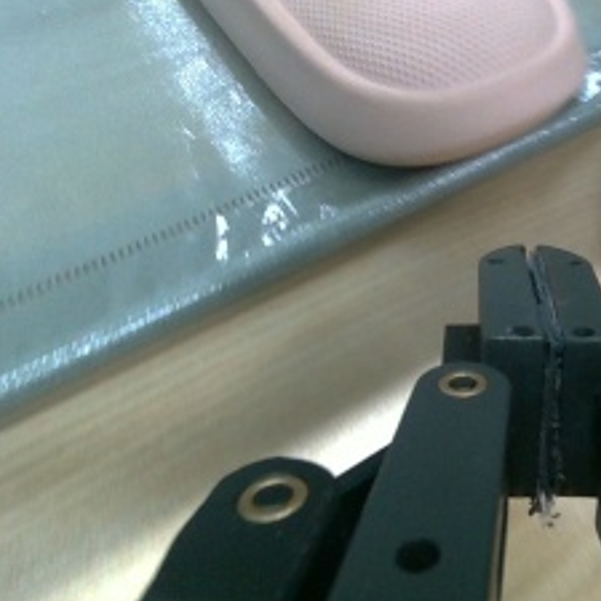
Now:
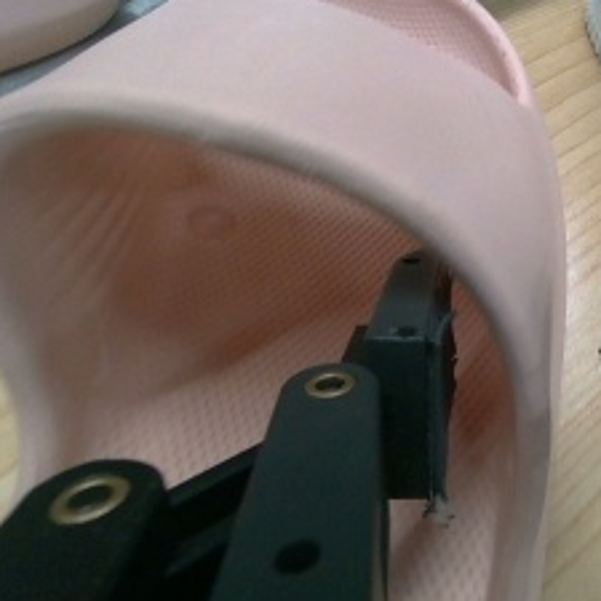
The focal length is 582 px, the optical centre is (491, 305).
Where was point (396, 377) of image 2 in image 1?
on the gripper
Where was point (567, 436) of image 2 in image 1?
out of view
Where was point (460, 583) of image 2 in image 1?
out of view
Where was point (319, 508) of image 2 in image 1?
on the gripper
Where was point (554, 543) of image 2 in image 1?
out of view
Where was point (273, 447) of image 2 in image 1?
on the gripper
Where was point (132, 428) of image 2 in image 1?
out of view
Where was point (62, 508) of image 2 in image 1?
on the gripper
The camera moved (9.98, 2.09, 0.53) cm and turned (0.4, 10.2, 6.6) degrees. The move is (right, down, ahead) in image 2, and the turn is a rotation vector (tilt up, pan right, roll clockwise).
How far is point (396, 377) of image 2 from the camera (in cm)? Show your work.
Same point in image 1: it moves with the camera, so can't triangulate
Depth ≈ 7.7 cm
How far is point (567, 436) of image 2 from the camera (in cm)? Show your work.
Same point in image 1: out of view, so can't triangulate
Depth ≈ 14.3 cm
